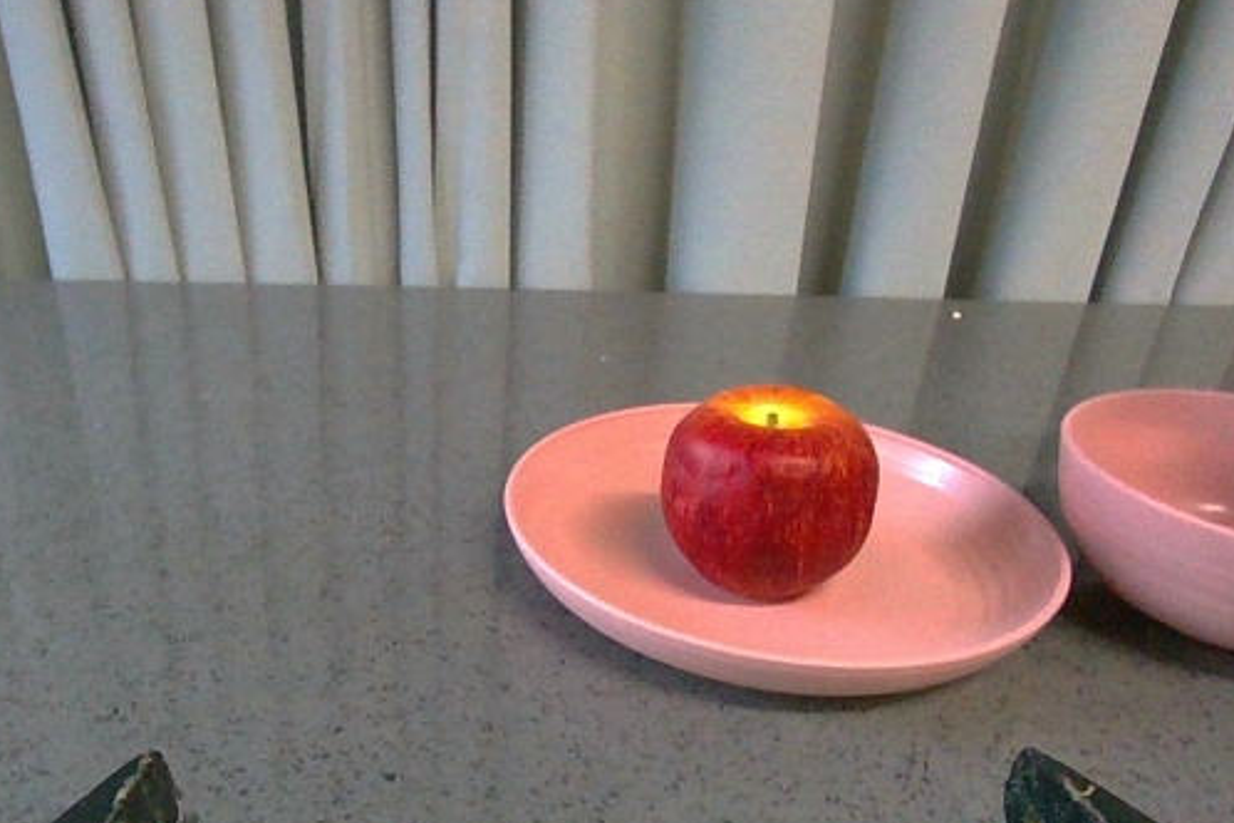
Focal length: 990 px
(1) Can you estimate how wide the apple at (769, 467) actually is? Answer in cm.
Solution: To fit around the apple at (769, 467), the fingers should spread 6.8 cm.
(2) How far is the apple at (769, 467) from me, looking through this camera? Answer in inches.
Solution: Along the camera's viewing axis, the apple at (769, 467) is 12.1 in out.
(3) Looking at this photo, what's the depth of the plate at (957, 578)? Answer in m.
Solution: The depth of the plate at (957, 578) is 0.353 m.
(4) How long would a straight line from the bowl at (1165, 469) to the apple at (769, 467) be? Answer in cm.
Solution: Measured in 3D, the distance from the bowl at (1165, 469) to the apple at (769, 467) is 19.3 cm.
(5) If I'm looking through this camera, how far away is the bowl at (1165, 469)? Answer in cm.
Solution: The bowl at (1165, 469) is at a depth of 38.2 cm.
